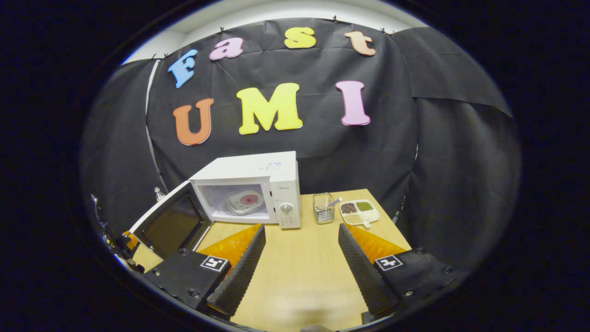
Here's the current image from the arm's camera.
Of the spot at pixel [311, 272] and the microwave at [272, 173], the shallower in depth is the spot at pixel [311, 272].
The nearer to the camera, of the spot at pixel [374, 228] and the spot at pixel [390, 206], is the spot at pixel [374, 228].
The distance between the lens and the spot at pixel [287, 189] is 44.8 cm.
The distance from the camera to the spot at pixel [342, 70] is 60.6 cm.
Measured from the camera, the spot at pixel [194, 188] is 46.8 cm away.
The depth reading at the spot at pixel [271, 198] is 50.1 cm.
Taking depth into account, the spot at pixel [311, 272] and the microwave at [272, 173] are 38.1 cm apart.
